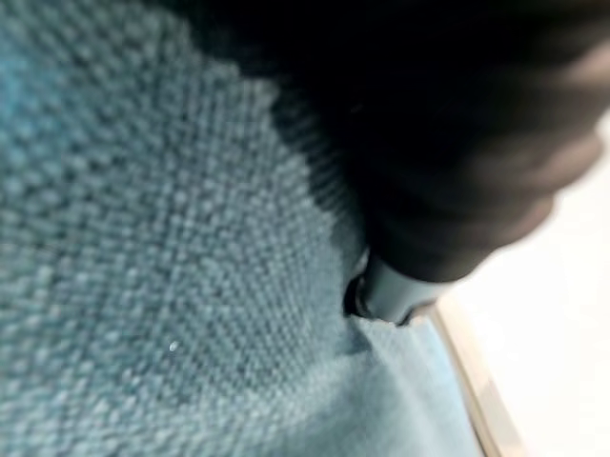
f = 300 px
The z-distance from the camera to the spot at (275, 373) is 71 mm.
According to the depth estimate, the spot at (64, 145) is 46 mm from the camera.
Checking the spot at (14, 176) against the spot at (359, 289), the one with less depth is the spot at (14, 176).
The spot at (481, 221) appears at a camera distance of 59 mm.
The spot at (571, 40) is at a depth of 40 mm.
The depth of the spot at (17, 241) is 45 mm.
